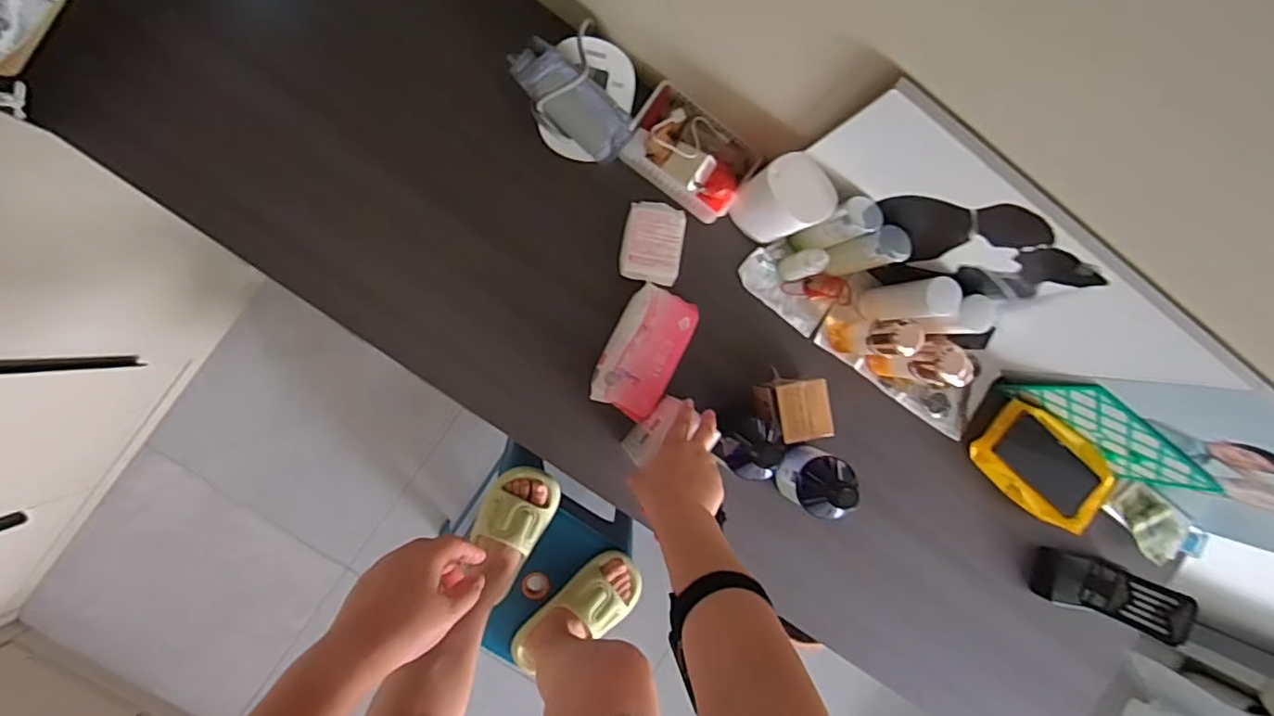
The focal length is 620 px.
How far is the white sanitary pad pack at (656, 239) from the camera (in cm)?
81.4
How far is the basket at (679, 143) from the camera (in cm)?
80.1
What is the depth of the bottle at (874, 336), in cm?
79.9
